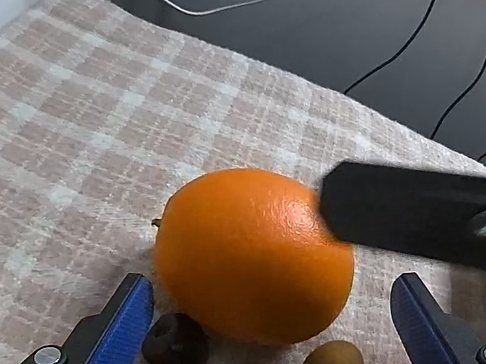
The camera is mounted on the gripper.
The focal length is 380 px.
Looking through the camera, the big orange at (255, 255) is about 11 cm away.
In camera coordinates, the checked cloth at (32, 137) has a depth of 17 cm.
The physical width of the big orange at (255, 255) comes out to 7 cm.
